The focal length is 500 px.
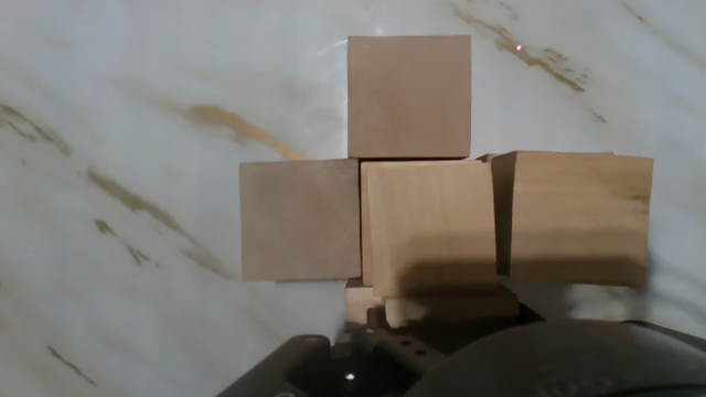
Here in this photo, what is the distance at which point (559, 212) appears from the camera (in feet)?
0.620

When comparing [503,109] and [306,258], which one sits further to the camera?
[503,109]

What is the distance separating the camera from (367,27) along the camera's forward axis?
298 millimetres

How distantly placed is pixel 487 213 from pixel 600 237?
0.043 meters

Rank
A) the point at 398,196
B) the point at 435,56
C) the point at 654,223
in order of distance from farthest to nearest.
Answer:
1. the point at 654,223
2. the point at 435,56
3. the point at 398,196

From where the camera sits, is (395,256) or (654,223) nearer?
(395,256)

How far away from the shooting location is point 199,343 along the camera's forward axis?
0.994 feet

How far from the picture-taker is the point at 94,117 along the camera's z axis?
0.999 feet

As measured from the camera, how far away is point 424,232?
7.63 inches

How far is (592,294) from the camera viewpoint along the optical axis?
0.968 feet

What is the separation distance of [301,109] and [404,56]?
8.6cm

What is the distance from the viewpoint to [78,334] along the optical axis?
30.5 centimetres

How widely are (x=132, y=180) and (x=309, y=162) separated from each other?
0.131m

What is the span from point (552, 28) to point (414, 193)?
168 millimetres

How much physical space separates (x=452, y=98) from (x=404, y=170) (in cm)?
6.2

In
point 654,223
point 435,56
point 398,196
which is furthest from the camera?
point 654,223

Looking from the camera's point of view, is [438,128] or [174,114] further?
[174,114]

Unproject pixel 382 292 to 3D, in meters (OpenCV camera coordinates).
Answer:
(0.009, 0.036, 0.195)

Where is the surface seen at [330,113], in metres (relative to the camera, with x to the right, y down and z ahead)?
(-0.018, -0.053, 0.300)

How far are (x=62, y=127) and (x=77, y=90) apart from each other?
24 millimetres

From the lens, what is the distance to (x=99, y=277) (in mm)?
305

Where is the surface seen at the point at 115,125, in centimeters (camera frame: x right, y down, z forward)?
(-14.9, -4.6, 30.4)

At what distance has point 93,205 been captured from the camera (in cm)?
30.5
